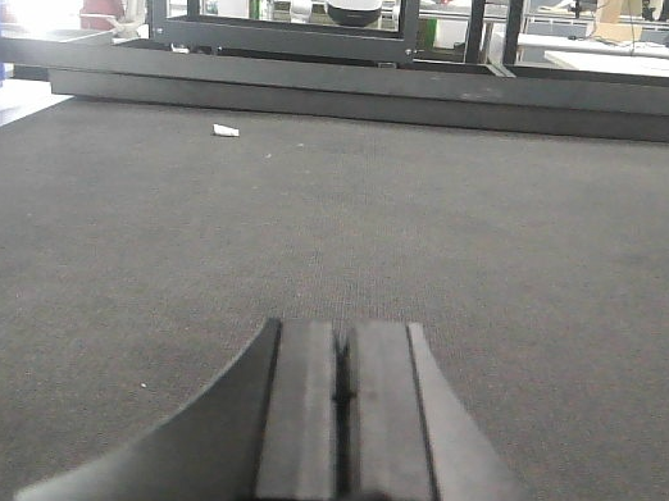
**Looking at this photo, what's the depth of the surface at (532, 98), in millimeters?**
933 millimetres

**What's the range from the camera to the surface at (242, 219), in millimeters?**
562 millimetres

**At what distance from the camera does the surface at (142, 291) appear, in millimeters?**
433 millimetres

